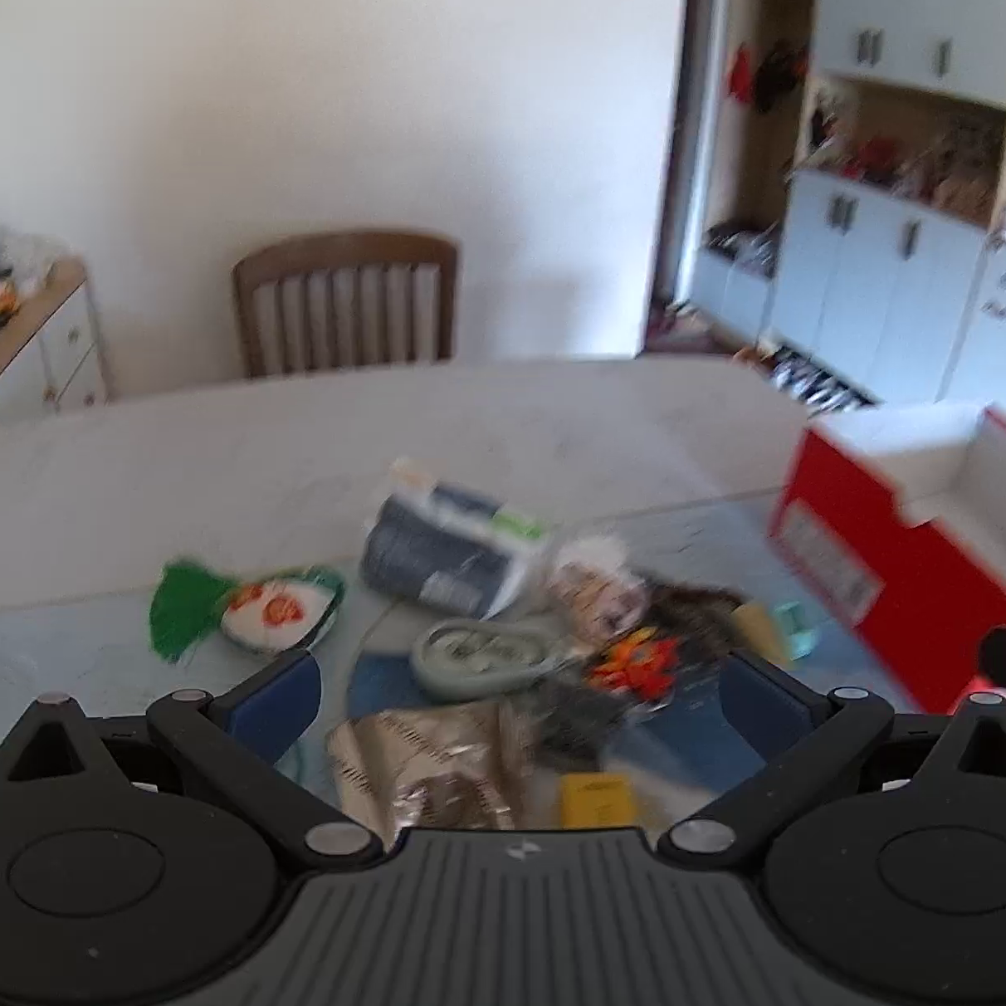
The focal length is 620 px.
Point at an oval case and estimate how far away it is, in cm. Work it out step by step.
Location: (482, 656)
Edge pixels: (409, 660), (564, 660)
Size in pixels = 564 - 409 = 155 px
Real size: about 8.5 cm
Depth = focal length * real size / size in pixels = 620 * 8.5 / 155 = 34.0 cm
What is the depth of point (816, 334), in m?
2.37
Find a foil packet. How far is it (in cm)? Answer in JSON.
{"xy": [428, 768], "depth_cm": 24.7}
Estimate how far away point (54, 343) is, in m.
0.80
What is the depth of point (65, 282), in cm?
90.3
